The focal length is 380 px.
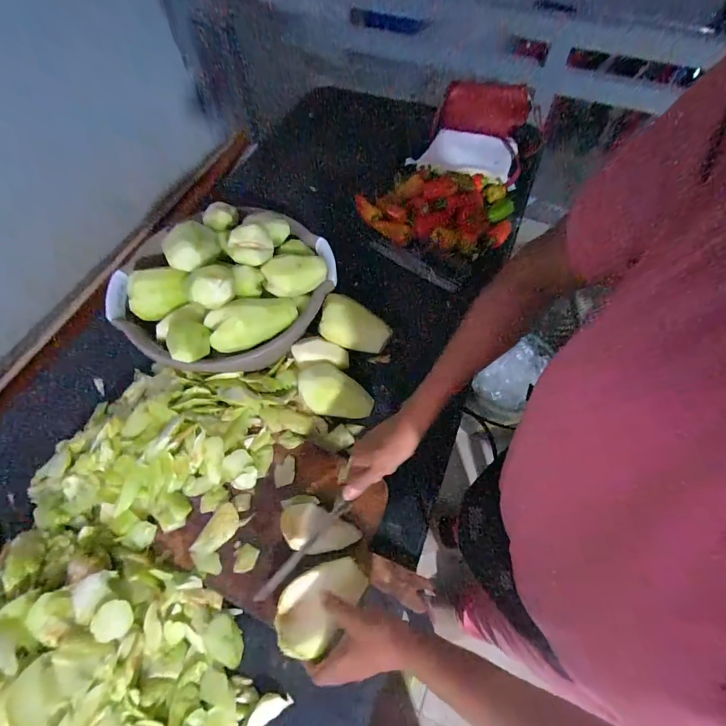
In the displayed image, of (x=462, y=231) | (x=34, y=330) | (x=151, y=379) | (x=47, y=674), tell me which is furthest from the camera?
(x=34, y=330)

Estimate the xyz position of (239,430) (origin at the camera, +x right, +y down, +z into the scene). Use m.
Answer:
(-0.202, 0.110, 0.613)

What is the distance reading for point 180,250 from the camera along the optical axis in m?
0.568

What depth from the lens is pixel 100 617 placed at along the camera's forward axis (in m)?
0.463

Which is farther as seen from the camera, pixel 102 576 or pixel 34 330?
pixel 34 330

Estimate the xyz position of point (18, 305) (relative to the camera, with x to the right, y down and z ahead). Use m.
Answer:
(-1.115, -0.186, 1.215)

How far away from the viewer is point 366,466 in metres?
0.479

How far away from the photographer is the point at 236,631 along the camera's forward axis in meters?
0.509

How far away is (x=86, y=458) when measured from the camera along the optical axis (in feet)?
1.897

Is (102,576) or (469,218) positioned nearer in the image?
(102,576)

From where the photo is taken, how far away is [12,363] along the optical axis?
4.189 ft

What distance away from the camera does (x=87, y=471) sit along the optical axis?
0.577 m

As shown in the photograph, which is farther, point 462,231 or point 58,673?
point 462,231

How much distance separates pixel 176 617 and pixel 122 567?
0.103 metres

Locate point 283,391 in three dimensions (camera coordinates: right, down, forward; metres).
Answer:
(-0.142, 0.052, 0.669)

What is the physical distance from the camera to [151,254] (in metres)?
0.717

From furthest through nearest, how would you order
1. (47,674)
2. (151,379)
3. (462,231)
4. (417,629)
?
1. (462,231)
2. (151,379)
3. (47,674)
4. (417,629)

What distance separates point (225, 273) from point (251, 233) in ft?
0.272

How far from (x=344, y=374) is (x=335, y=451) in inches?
5.10

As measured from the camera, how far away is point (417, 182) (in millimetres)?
872

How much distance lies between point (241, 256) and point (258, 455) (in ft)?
1.050

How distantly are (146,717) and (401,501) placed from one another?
0.401 metres

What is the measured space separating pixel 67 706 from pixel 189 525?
0.701 ft
